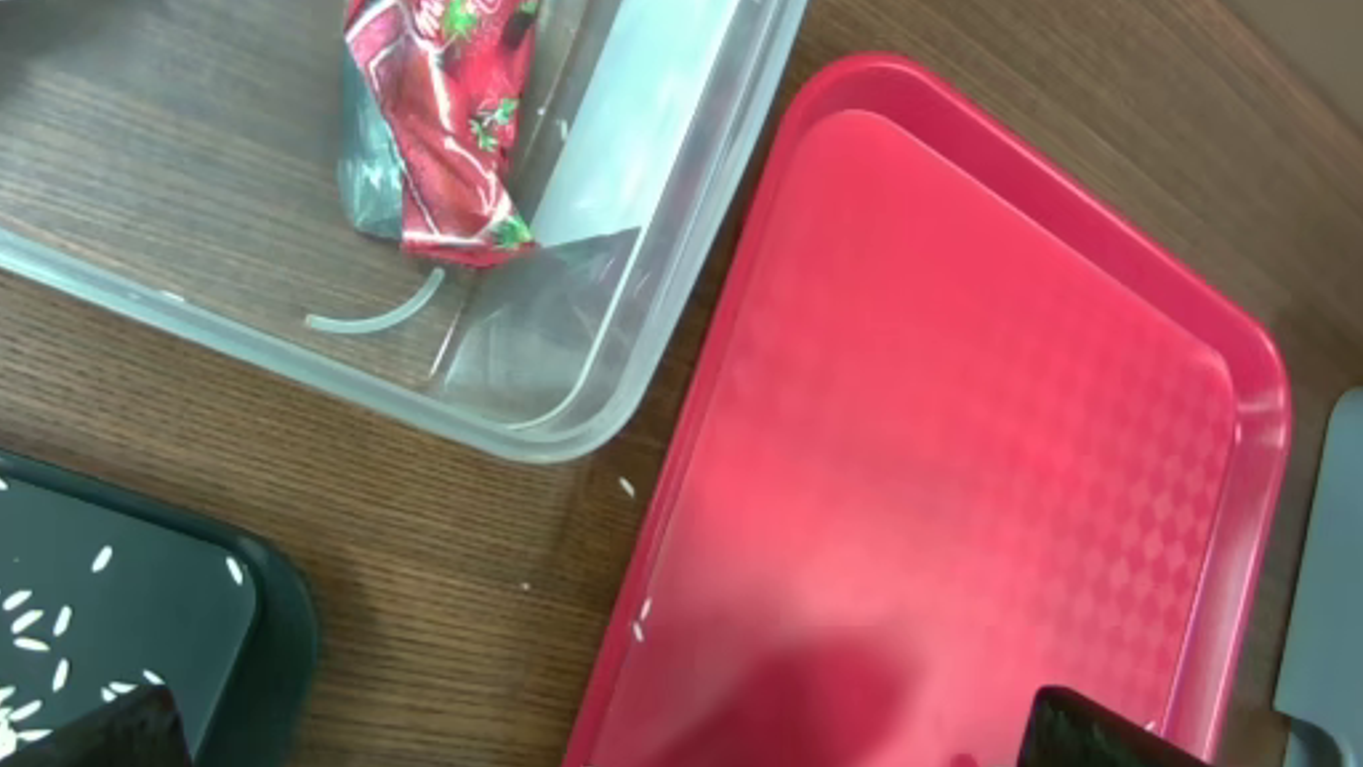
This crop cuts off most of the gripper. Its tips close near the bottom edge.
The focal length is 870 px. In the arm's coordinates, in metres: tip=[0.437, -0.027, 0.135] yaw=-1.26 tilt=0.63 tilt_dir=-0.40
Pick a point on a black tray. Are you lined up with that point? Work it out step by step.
Black tray: pixel (240, 744)
Going straight down, the gripper lands at: (370, 554)
Gap right in the picture ≈ -0.031 m
Gap up in the picture ≈ -0.046 m
Picture right, in the arm's axes = (cos(yaw), sin(yaw)) = (cos(-1.26), sin(-1.26)) = (0.306, -0.952)
Picture up, in the arm's axes = (-sin(yaw), cos(yaw)) = (0.952, 0.306)
Move = gap right * picture right + gap up * picture up = -0.031 * (0.306, -0.952) + (-0.046) * (0.952, 0.306) = (-0.053, 0.015) m
Target = tip + move = (0.437, -0.027) + (-0.053, 0.015) = (0.384, -0.012) m
Length of the move = sqrt((-0.053)^2 + 0.015^2) = 0.055 m
Lined up (within 0.02 m)? 0.055 >= 0.02, so no
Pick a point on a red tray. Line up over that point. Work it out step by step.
Red tray: pixel (962, 507)
Going straight down, the gripper lands at: (370, 554)
Gap right in the picture ≈ 0.212 m
Gap up in the picture ≈ 0.006 m
Picture right, in the arm's axes = (cos(yaw), sin(yaw)) = (cos(-1.26), sin(-1.26)) = (0.306, -0.952)
Picture up, in the arm's axes = (-sin(yaw), cos(yaw)) = (0.952, 0.306)
Move = gap right * picture right + gap up * picture up = 0.212 * (0.306, -0.952) + 0.006 * (0.952, 0.306) = (0.071, -0.200) m
Target = tip + move = (0.437, -0.027) + (0.071, -0.200) = (0.508, -0.227) m
Length of the move = sqrt(0.071^2 + (-0.200)^2) = 0.212 m
Lined up before moving (within 0.02 m)? 0.212 >= 0.02, so no
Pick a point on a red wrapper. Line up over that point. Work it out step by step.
Red wrapper: pixel (440, 27)
Going straight down, the gripper lands at: (370, 554)
Gap right in the picture ≈ 0.008 m
Gap up in the picture ≈ 0.127 m
Picture right, in the arm's axes = (cos(yaw), sin(yaw)) = (cos(-1.26), sin(-1.26)) = (0.306, -0.952)
Picture up, in the arm's axes = (-sin(yaw), cos(yaw)) = (0.952, 0.306)
Move = gap right * picture right + gap up * picture up = 0.008 * (0.306, -0.952) + 0.127 * (0.952, 0.306) = (0.123, 0.031) m
Target = tip + move = (0.437, -0.027) + (0.123, 0.031) = (0.560, 0.004) m
Length of the move = sqrt(0.123^2 + 0.031^2) = 0.127 m
Lined up before moving (within 0.02 m)? 0.127 >= 0.02, so no
